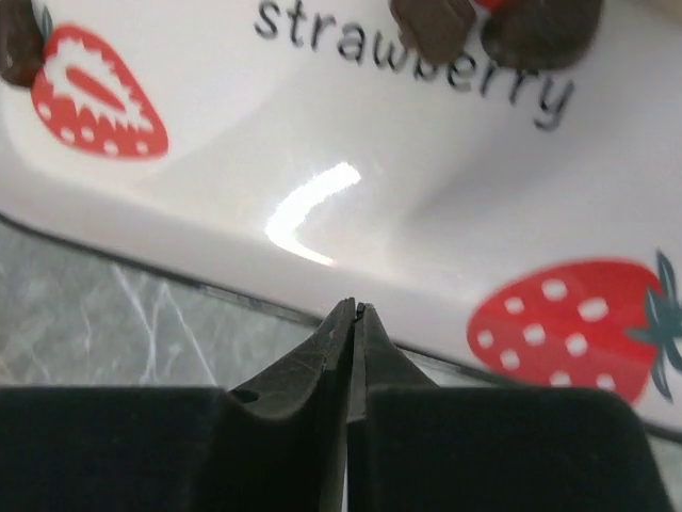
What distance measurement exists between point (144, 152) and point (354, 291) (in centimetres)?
10.0

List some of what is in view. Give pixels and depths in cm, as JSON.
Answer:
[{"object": "white strawberry tray", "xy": [231, 213], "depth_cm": 18.9}]

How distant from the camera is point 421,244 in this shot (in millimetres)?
175

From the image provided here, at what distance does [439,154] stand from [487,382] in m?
0.092

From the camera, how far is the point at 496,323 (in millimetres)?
178

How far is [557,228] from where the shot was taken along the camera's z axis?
0.160 m

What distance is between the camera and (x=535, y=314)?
0.174 m

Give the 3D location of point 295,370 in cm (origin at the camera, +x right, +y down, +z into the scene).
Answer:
(-0.9, 2.2, 8.9)

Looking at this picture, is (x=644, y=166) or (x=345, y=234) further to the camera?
(x=345, y=234)

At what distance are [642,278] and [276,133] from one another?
14.3 cm

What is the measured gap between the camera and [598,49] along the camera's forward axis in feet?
0.449

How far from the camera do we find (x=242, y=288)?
0.665ft

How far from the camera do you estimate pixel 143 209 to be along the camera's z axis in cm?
19.8

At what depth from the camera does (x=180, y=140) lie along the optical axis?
18.2cm

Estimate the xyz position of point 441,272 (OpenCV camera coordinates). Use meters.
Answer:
(0.039, 0.006, 0.177)

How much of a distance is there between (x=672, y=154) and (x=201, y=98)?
164 millimetres

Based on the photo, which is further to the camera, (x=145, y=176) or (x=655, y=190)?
(x=145, y=176)

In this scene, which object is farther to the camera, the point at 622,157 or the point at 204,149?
the point at 204,149
